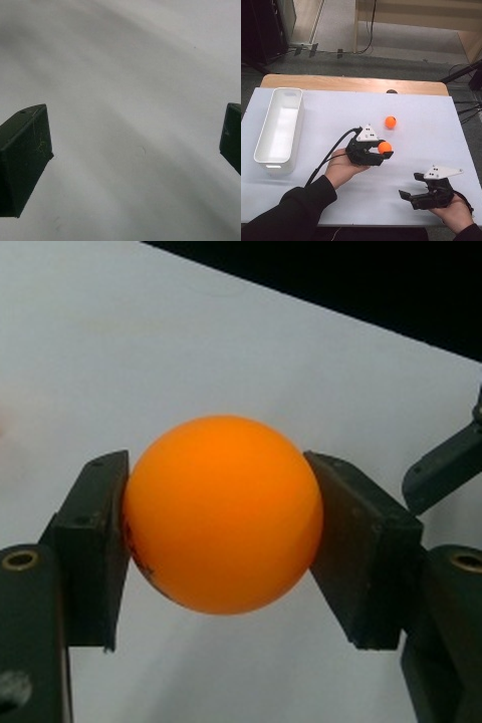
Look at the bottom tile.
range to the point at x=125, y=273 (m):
0.342
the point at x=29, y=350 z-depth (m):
0.256
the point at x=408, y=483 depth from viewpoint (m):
0.198
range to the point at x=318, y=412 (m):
0.281
